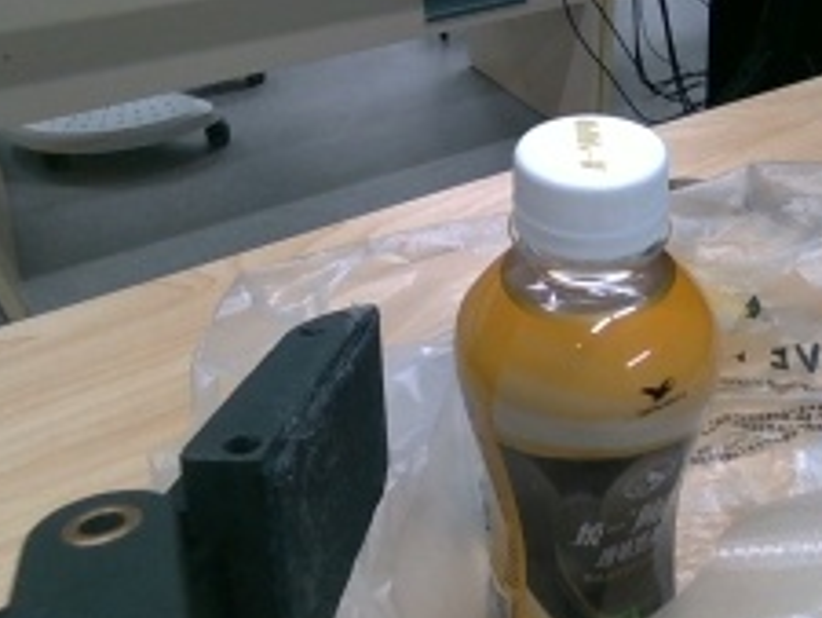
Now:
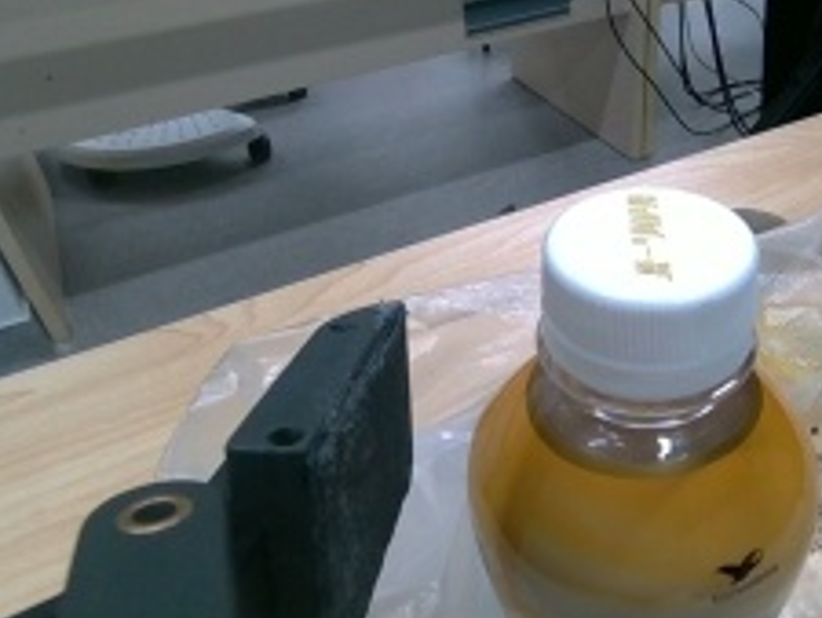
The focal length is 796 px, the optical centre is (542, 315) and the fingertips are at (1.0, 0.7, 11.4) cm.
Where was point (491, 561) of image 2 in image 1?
[472, 401]
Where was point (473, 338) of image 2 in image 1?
[447, 274]
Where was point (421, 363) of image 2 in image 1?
[403, 296]
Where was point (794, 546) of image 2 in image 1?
[700, 383]
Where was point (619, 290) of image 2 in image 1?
[569, 179]
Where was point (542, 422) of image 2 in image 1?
[513, 289]
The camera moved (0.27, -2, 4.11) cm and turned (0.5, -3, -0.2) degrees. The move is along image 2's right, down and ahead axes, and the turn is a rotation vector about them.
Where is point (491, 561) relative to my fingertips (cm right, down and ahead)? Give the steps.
Match in image 1: (472, 401)
Lens distortion: small
With the camera's turn undone = (472, 401) rotated by (-0.5, 3, 0.2) degrees = (513, 408)
Parallax in y = 408 - 561 = -153 px
Pixels from centre = 408 - 315 = 93 px
Depth = (focal length * move down - pixels from centre * move ahead) / parallax = (796 * (-2) - 93 * 4.11) / (-153) = (-1592 - 382.23) / (-153) = -1974.23 / (-153) = 12.9 cm
Right of the camera = (x - centre x) * depth / focal length = (491 - 542) * 12.9 / 796 = -0.8 cm
Down from the camera = (y - centre y) * depth / focal length = (561 - 315) * 12.9 / 796 = 4.0 cm
From the fingertips = (right, down, depth) - fingertips = (-0.8, 4.0, 12.9) - (1.0, 0.7, 11.4) = (-1.8, 3.3, 1.5) cm
Between the fingers? no
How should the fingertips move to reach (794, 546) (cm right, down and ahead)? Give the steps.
Match in image 1: (700, 383)
Lens distortion: small
With the camera's turn undone = (700, 383) rotated by (-0.5, 3, 0.2) degrees = (744, 391)
Parallax in y = 391 - 546 = -155 px
Pixels from centre = 391 - 315 = 76 px
Depth = (focal length * move down - pixels from centre * move ahead) / parallax = (796 * (-2) - 76 * 4.11) / (-155) = (-1592 - 312.36) / (-155) = -1904.36 / (-155) = 12.3 cm
Right of the camera = (x - centre x) * depth / focal length = (794 - 542) * 12.3 / 796 = 3.9 cm
Down from the camera = (y - centre y) * depth / focal length = (546 - 315) * 12.3 / 796 = 3.6 cm
From the fingertips = (right, down, depth) - fingertips = (3.9, 3.6, 12.3) - (1.0, 0.7, 11.4) = (2.9, 2.9, 0.9) cm
Between the fingers? no
